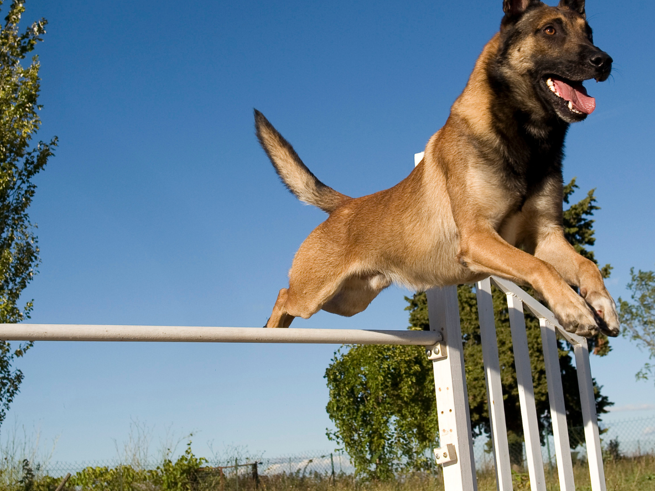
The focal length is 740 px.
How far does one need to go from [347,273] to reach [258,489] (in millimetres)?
7999

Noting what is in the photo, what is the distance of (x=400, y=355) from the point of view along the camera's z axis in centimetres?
1367

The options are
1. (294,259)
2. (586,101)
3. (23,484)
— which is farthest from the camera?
(23,484)

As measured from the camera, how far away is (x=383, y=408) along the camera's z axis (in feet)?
43.9

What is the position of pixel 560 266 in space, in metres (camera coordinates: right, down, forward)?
(1.15, 0.11, 3.69)

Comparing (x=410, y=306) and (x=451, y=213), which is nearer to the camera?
(x=451, y=213)

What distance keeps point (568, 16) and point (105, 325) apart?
9.09 feet

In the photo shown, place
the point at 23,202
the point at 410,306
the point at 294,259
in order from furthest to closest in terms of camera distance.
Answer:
the point at 410,306 > the point at 23,202 > the point at 294,259

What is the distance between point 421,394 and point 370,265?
398 inches

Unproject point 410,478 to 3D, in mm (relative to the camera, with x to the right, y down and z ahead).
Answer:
(1417, 3954, 12690)

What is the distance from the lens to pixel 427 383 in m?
14.0

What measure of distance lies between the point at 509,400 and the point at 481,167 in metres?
17.0

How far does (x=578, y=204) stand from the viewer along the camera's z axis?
20817 mm

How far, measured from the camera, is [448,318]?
3720 mm

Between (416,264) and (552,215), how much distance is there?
0.74 meters

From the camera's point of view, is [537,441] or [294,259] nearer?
[537,441]

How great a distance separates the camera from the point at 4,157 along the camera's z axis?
1298 cm

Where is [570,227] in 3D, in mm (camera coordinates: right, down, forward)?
(6100, -451, 18703)

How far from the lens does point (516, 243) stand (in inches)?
156

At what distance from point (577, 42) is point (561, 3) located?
51 centimetres

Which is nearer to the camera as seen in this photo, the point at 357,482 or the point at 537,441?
the point at 537,441

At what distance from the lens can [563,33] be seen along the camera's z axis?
3715mm

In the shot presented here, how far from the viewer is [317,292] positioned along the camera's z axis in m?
4.52
